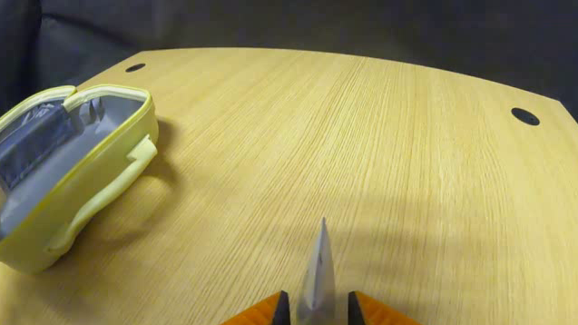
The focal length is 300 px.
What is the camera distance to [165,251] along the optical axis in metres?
0.240

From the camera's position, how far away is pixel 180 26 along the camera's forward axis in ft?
2.159

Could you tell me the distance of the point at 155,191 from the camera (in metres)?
0.303

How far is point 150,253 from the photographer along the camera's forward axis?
23.8cm

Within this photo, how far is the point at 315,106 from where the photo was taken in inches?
16.69

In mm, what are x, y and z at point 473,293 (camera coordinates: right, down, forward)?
(150, 122, 184)

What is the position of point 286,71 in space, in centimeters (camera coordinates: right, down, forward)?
(-0.7, -19.6, 53.2)

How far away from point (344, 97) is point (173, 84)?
330 mm

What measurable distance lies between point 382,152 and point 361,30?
1.155ft

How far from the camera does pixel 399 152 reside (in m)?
0.331

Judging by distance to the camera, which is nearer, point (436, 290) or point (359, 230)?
point (436, 290)

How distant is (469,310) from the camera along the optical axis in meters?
0.172

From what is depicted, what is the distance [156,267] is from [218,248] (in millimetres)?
61

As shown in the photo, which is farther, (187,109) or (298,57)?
(298,57)

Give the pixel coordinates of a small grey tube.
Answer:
[320,274]

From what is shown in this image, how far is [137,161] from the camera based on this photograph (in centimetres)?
27.7

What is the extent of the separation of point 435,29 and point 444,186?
1.266 ft

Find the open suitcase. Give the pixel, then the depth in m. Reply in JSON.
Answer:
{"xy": [93, 176], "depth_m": 0.245}

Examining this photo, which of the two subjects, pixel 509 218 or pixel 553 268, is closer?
pixel 553 268
